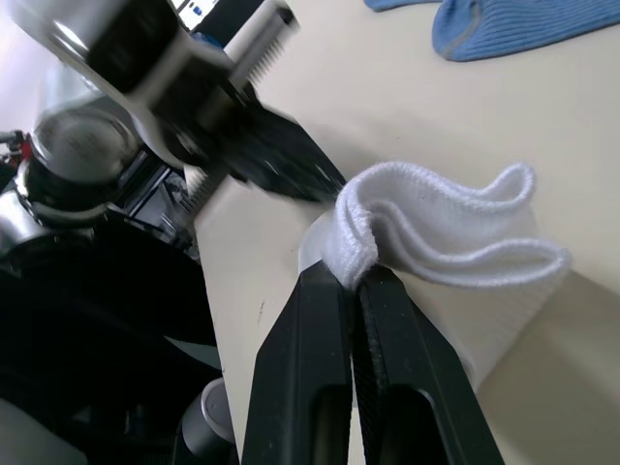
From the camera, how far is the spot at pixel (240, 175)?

16.9cm.

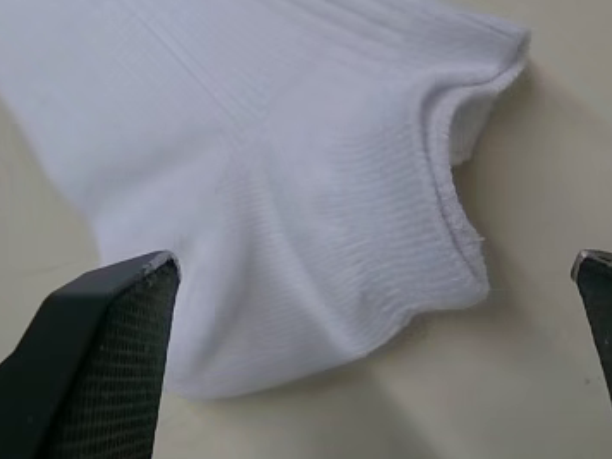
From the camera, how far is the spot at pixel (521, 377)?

12.4cm.

